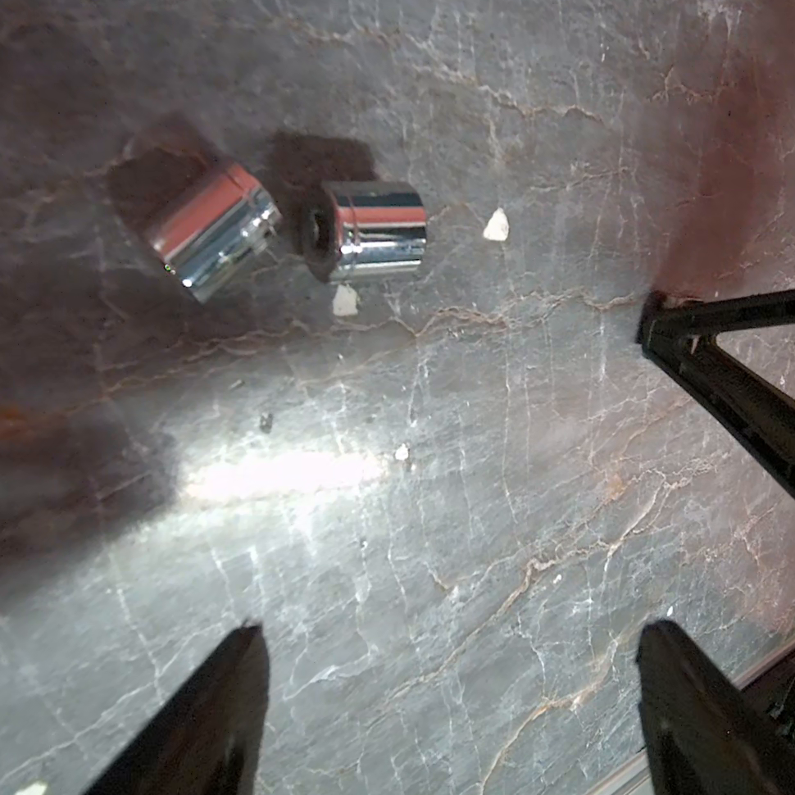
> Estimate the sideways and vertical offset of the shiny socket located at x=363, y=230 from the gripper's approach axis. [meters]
It's 0.017 m to the left and 0.057 m up in the gripper's frame.
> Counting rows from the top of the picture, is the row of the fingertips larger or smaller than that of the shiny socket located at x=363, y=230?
The row number is larger for the fingertips.
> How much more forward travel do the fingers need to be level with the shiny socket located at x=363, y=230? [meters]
Around 0.044 m to go.
